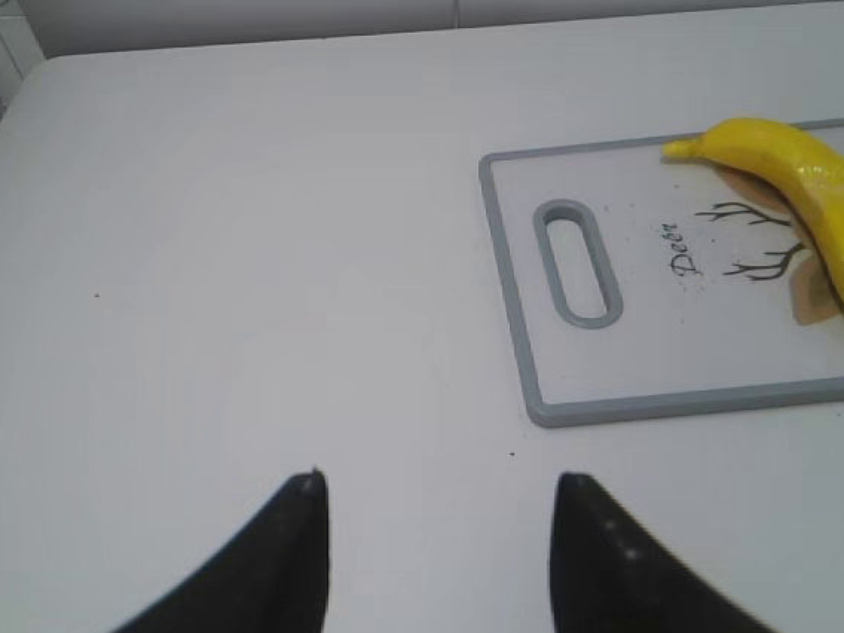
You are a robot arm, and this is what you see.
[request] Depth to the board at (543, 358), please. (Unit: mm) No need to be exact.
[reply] 410 mm
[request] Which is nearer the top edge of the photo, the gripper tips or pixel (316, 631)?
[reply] the gripper tips
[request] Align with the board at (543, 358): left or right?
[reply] right
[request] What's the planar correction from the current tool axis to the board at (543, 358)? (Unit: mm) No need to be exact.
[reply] right 62 mm / down 83 mm
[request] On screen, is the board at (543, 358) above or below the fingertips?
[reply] above
